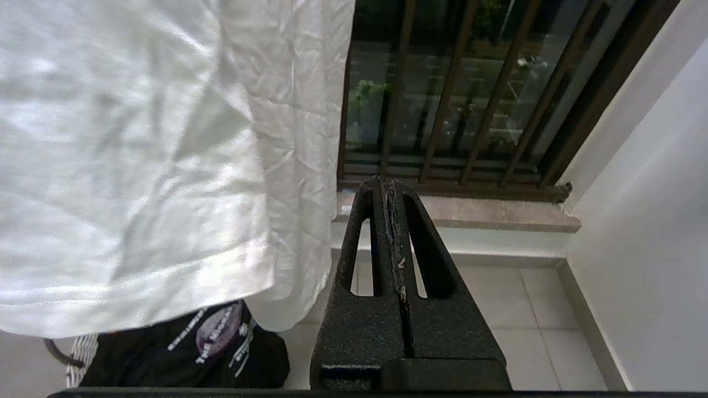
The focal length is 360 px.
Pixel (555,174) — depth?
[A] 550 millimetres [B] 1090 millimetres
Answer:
[B]
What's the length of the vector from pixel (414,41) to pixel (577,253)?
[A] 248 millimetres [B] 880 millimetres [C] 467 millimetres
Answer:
[B]
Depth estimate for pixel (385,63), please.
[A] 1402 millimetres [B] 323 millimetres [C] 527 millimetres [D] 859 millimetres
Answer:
[D]
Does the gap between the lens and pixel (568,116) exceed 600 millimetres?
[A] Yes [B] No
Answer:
[A]
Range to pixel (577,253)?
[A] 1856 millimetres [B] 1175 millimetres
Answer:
[B]
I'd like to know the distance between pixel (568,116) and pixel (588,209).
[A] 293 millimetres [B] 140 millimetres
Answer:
[A]
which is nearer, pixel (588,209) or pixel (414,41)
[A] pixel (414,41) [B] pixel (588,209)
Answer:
[A]
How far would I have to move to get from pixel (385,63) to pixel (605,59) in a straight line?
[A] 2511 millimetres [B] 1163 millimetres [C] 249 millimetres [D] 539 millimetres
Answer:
[D]
